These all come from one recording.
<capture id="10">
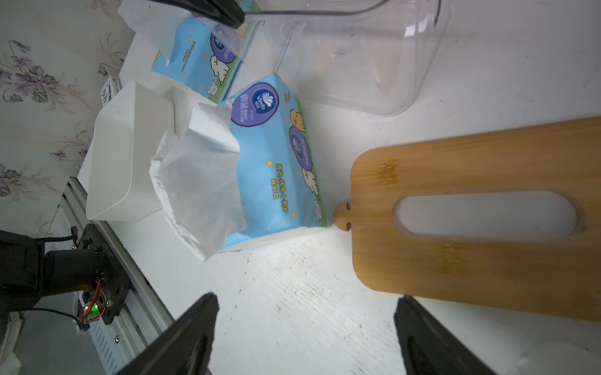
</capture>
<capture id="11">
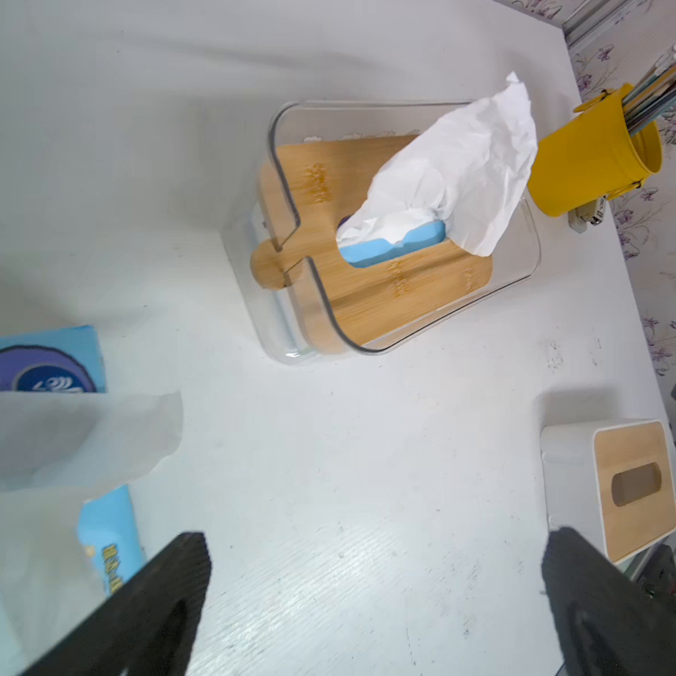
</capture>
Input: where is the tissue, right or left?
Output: right
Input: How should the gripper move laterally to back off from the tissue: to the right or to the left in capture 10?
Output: right
